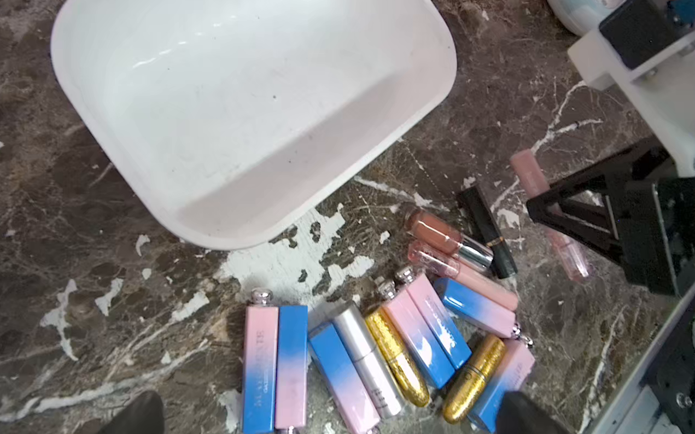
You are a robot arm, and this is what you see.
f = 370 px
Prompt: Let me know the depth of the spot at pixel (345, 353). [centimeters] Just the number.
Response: 25.3

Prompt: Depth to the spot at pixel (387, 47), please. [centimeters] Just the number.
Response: 31.9

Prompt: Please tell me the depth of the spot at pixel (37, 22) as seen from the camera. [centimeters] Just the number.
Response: 23.2

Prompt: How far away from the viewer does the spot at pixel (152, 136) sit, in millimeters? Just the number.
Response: 244

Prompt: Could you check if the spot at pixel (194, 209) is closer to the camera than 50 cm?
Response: yes

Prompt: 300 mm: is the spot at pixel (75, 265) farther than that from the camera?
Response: no

